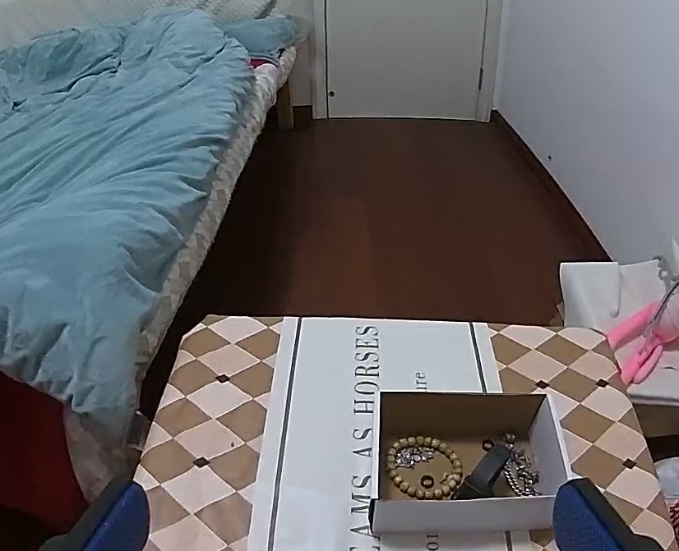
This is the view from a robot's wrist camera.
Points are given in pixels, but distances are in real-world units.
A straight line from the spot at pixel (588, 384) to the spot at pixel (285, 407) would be 14.7 inches long.
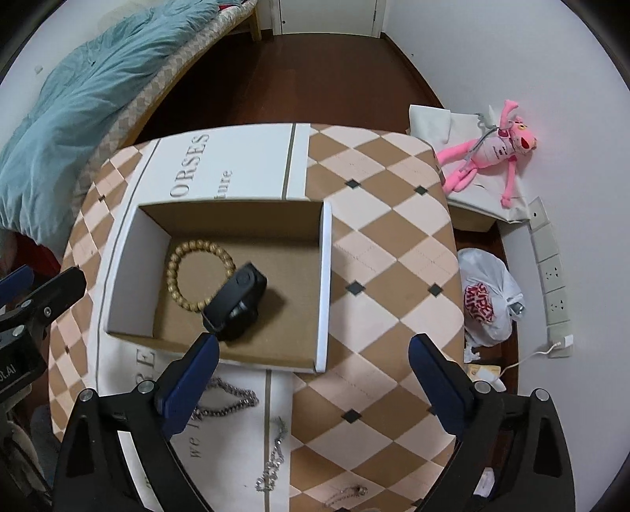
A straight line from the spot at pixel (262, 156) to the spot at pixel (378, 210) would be 6.3 inches long.
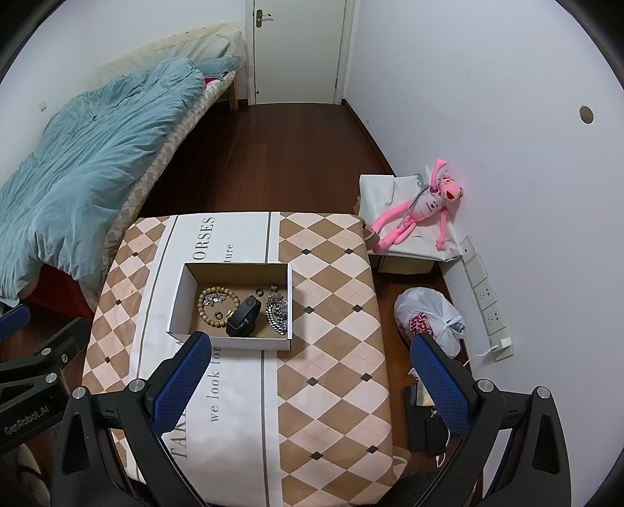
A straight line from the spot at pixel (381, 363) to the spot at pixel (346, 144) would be 62.9 inches long.
